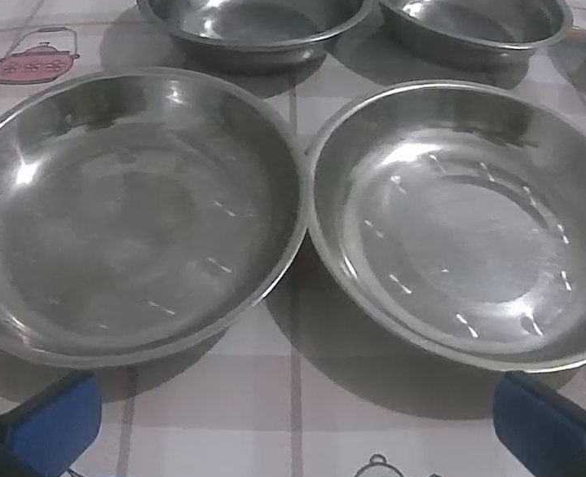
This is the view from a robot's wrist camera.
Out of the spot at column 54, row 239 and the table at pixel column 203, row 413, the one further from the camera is the spot at column 54, row 239.
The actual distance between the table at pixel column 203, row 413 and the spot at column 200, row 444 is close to 0.6 inches.
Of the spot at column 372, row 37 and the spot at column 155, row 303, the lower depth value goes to the spot at column 155, row 303.
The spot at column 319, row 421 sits 10.2 inches from the camera.
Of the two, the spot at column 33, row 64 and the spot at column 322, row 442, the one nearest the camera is the spot at column 322, row 442.
